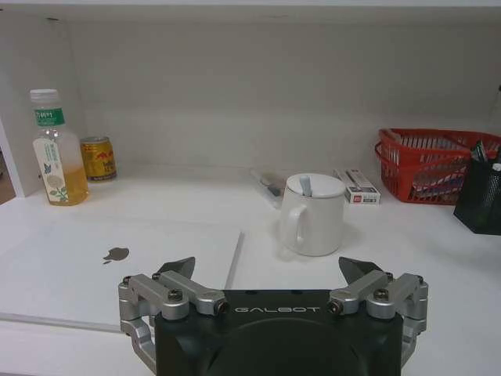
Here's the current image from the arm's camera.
Input: Do you know how wide the white lidded mug is, in centimeters? Roughly is fine.
Output: 9 cm
Input: So how far away from us is the juice bottle in this picture, in centimeters? Roughly is fine.
Output: 52 cm
Input: What would a ruler say the juice bottle is, lengthwise, in centimeters? Roughly is fine.
Output: 20 cm
Input: Please give distance of the juice bottle from the small gold can. (in centimeters) Roughly is fine.
Output: 13 cm
Input: Which has more distance from the camera: the black pen holder or the white lidded mug?
Output: the black pen holder
